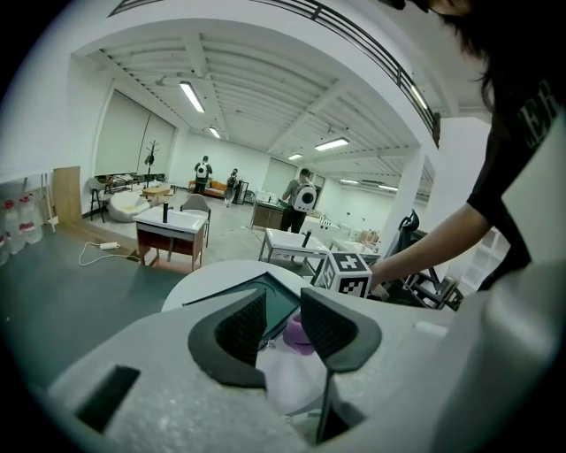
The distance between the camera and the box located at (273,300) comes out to 0.31 m.
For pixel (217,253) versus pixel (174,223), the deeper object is pixel (217,253).
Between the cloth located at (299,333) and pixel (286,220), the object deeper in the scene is pixel (286,220).
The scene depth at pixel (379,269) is 0.22 m.
